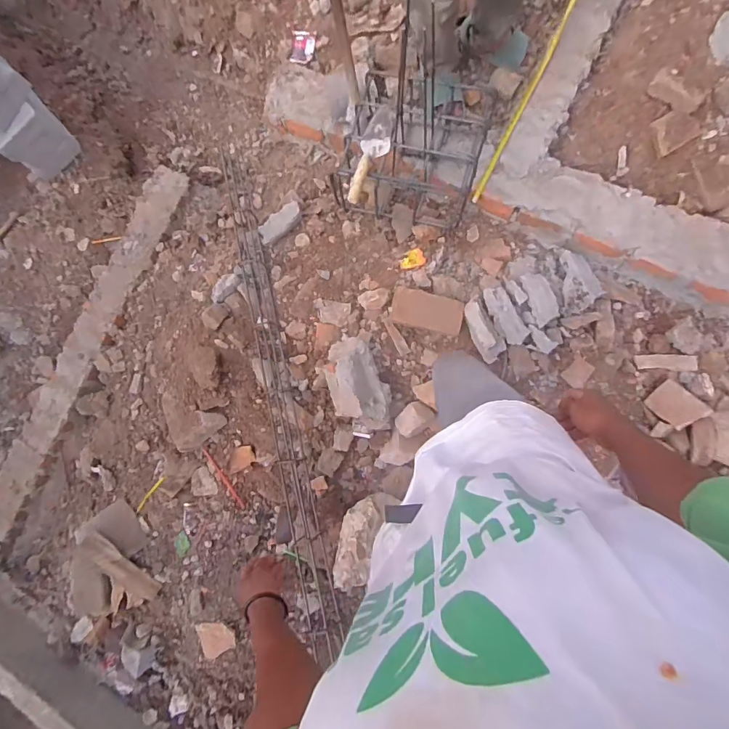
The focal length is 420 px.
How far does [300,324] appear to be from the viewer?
128.8 centimetres

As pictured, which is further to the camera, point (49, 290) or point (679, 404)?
point (49, 290)

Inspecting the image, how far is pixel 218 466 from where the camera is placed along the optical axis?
1.33 meters

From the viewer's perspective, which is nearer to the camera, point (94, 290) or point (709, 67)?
point (709, 67)

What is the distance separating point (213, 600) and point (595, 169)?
5.920 ft

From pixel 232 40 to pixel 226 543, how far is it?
5.968ft

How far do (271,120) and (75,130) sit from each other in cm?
78.8

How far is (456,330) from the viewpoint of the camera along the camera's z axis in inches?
49.99

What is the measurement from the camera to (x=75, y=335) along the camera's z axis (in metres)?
1.50

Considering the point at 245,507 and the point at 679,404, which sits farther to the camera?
the point at 245,507

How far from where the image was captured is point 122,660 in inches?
50.47

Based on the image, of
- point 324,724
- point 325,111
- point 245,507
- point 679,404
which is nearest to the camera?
point 324,724

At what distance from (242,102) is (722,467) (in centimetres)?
207.1

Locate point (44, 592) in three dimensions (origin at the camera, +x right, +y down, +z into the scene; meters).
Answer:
(-1.087, 0.774, 1.416)

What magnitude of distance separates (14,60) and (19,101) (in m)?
0.42

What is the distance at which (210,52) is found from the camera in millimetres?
1636

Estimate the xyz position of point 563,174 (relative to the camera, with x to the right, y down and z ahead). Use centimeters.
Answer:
(61.4, -58.5, 128.3)

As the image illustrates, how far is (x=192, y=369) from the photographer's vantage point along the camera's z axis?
48.80 inches

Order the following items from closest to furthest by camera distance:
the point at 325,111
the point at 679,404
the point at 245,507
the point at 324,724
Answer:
the point at 324,724
the point at 679,404
the point at 245,507
the point at 325,111

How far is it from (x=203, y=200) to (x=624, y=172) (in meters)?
1.47

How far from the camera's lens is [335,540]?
121.1 centimetres

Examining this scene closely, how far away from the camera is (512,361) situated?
1.26 metres

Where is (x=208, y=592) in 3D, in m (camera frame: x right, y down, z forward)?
(-0.455, 0.665, 1.217)
